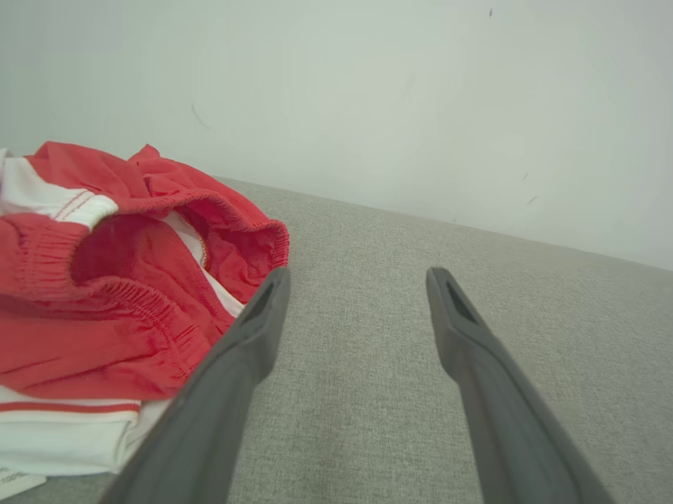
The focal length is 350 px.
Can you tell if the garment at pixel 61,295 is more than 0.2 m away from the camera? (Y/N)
N
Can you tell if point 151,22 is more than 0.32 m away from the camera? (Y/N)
Y
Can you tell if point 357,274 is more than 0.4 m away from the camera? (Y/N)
N
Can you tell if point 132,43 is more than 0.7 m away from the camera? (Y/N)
N
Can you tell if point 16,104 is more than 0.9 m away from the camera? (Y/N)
N
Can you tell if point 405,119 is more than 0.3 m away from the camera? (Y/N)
Y
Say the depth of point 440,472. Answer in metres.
0.173 m
